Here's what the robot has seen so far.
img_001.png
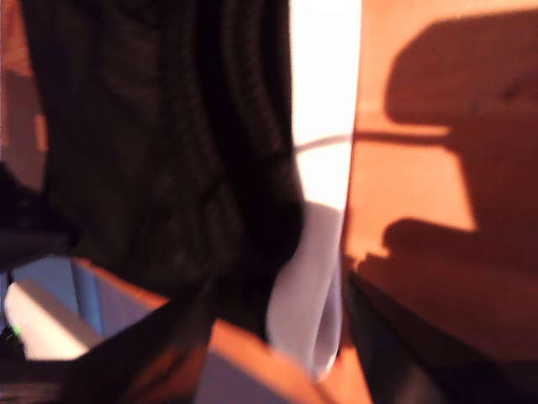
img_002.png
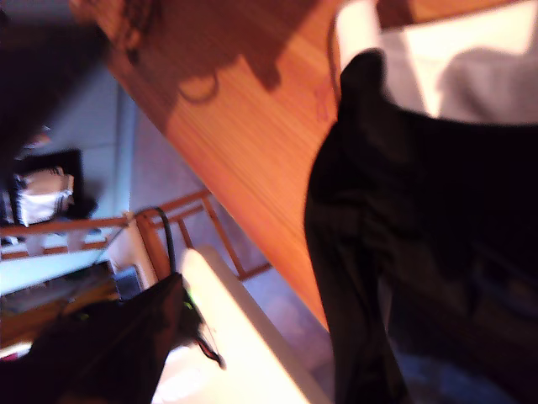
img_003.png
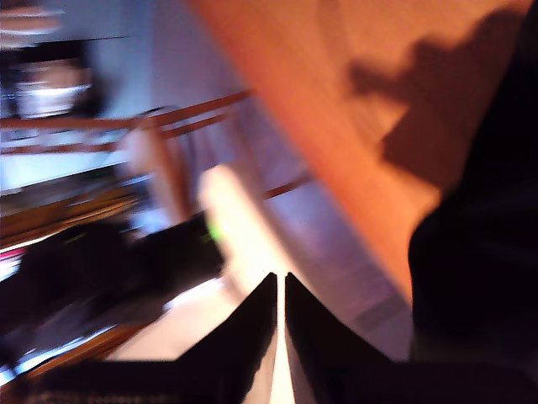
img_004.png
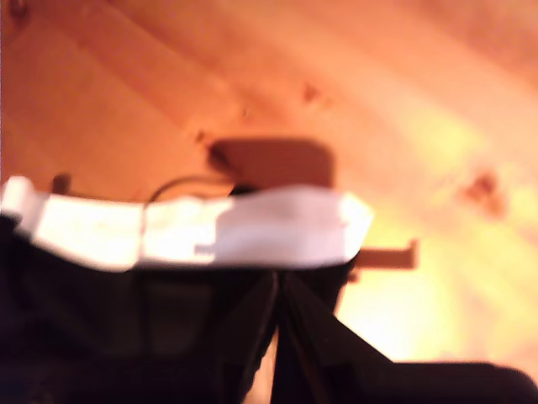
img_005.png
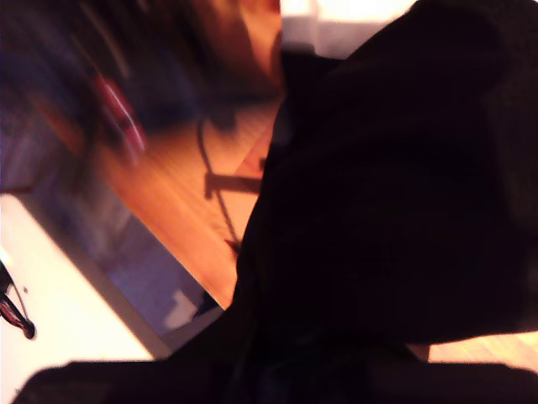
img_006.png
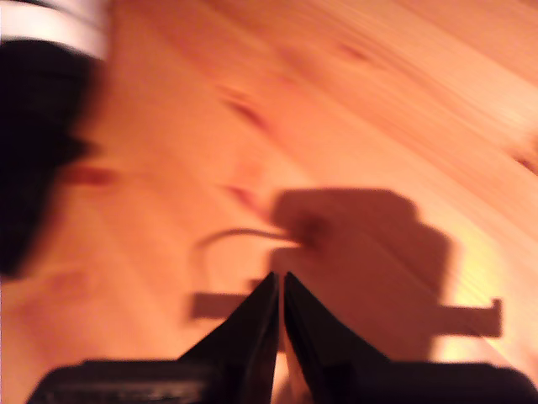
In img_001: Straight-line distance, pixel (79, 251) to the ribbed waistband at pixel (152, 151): 143 mm.
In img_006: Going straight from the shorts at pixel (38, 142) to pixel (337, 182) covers 256 mm.
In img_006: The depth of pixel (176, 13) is 352 mm.
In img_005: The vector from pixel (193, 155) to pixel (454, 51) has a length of 187 mm.
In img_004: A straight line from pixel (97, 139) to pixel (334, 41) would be 222 mm long.
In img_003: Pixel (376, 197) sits 211 mm from the camera.
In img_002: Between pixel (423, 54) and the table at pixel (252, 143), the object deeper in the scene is the table at pixel (252, 143).
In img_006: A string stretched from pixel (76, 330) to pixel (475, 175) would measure 293 mm.
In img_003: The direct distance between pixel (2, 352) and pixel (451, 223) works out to 297 mm.
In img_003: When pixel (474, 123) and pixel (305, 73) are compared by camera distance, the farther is pixel (305, 73).
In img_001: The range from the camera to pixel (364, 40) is 129 mm.
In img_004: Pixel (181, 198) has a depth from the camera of 317 mm.
